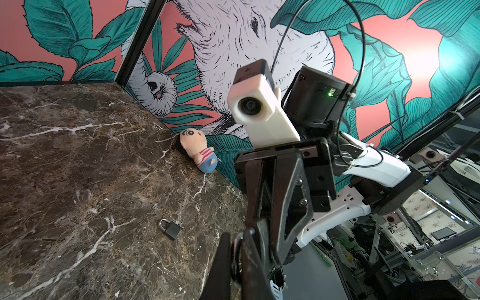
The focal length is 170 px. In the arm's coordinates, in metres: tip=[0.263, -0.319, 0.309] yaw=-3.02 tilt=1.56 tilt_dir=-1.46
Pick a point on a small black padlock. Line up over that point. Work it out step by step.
Small black padlock: pixel (175, 226)
Where the gripper would land: below the image
Error right in the image ≈ 0.049 m
Error up in the image ≈ 0.216 m
Image right, in the arm's axes = (cos(yaw), sin(yaw)) = (cos(-3.02), sin(-3.02)) = (-0.993, -0.121)
Image up, in the arm's axes = (-sin(yaw), cos(yaw)) = (0.121, -0.993)
Move = error right * image right + error up * image up = 0.049 * (-0.993, -0.121) + 0.216 * (0.121, -0.993) = (-0.023, -0.220) m
Target = tip + move = (0.263, -0.319) + (-0.023, -0.220) = (0.240, -0.539) m
Distance to move = sqrt((-0.023)^2 + (-0.220)^2) = 0.221 m
Already lined up (within 0.02 m)? 0.221 >= 0.02, so no
